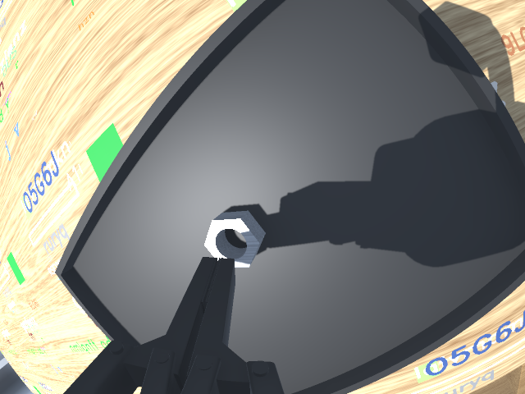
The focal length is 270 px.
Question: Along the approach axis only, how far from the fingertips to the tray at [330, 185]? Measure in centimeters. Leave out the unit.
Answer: 2.3

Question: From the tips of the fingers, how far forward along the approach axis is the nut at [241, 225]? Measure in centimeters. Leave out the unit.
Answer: 1.6

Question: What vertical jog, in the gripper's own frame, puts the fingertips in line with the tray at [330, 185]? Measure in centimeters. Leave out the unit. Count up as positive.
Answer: +3.3

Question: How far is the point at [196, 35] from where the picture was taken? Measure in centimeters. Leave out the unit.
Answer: 12.6

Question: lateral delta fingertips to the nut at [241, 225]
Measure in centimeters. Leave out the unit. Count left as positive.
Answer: -0.9

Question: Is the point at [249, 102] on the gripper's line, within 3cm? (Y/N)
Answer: N

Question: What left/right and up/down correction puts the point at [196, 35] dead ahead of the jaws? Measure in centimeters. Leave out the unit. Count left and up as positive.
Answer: +1.8, +11.0

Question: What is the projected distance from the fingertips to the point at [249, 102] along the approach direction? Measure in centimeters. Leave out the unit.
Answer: 3.6

